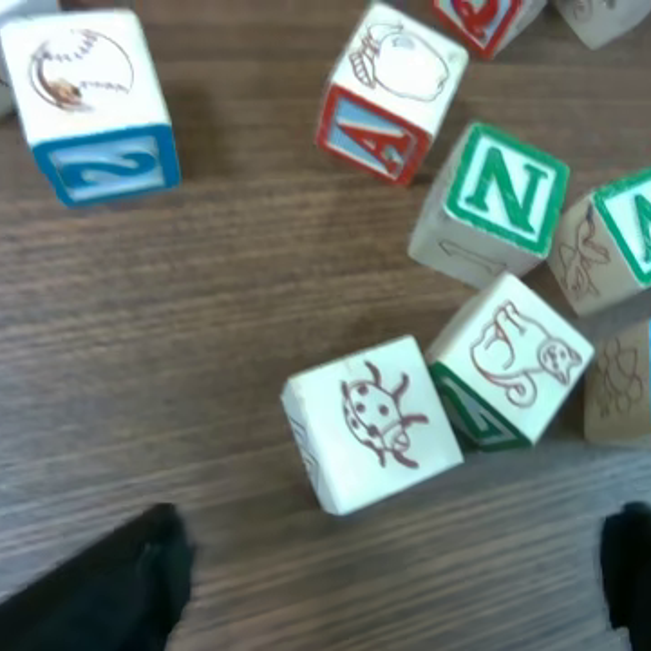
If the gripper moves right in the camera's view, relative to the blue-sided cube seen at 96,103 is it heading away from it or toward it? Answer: away from it
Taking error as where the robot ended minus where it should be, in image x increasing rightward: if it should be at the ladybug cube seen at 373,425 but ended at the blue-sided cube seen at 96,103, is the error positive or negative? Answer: negative
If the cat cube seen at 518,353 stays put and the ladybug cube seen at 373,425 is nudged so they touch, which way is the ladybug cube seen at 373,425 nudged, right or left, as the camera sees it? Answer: right
